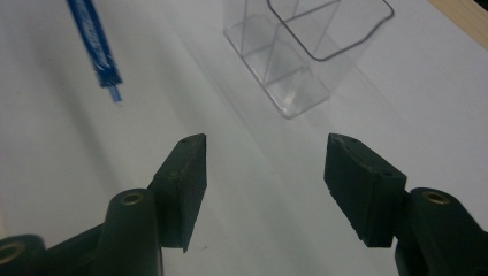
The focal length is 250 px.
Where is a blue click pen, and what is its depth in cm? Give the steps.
Position in the image: (85, 20)
Edge pixels: (88, 52), (108, 45)
Apparent size = √((108 − 88)² + (52 − 45)²) = 21 px
True size ≈ 1.0 cm
Depth = focal length × true size / apparent size = 250 × 1.0 / 21 = 11.9 cm
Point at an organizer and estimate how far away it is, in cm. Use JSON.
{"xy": [297, 53], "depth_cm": 16.8}
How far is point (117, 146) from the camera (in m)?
0.218
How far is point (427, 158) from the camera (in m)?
0.235
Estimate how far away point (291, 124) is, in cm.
23.9
